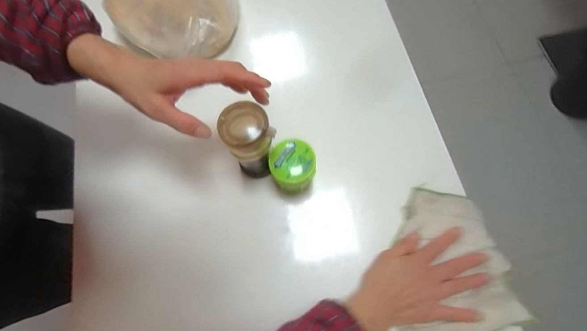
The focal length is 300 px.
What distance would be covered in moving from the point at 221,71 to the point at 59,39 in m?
0.155

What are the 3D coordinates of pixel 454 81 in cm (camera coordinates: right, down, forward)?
(89.0, -46.3, 168.2)

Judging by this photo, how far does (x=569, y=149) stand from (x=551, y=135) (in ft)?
0.294

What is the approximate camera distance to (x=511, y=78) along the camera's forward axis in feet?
4.844

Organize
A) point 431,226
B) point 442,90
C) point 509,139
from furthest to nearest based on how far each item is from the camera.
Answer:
point 442,90, point 509,139, point 431,226

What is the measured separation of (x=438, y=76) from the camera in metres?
1.762

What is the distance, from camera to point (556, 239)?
4.212 feet

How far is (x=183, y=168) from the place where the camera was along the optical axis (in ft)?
1.677

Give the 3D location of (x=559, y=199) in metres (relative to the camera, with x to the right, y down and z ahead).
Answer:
(1.172, 0.150, 1.340)

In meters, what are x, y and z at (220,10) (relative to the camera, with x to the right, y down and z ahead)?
(-0.125, -0.265, 0.522)

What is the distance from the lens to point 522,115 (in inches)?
57.69

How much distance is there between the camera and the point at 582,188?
1.295 metres

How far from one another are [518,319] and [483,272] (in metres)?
0.068

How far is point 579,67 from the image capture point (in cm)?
122.3

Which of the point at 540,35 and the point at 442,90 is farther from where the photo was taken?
the point at 442,90

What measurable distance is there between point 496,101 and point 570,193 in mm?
526

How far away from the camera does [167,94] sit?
314mm

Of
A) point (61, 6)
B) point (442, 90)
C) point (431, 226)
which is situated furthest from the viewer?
point (442, 90)

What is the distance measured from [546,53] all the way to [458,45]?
44.0cm

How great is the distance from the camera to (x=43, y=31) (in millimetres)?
285

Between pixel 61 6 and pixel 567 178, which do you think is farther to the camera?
pixel 567 178

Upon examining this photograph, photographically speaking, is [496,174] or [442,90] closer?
[496,174]

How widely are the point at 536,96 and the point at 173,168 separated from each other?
1.632m
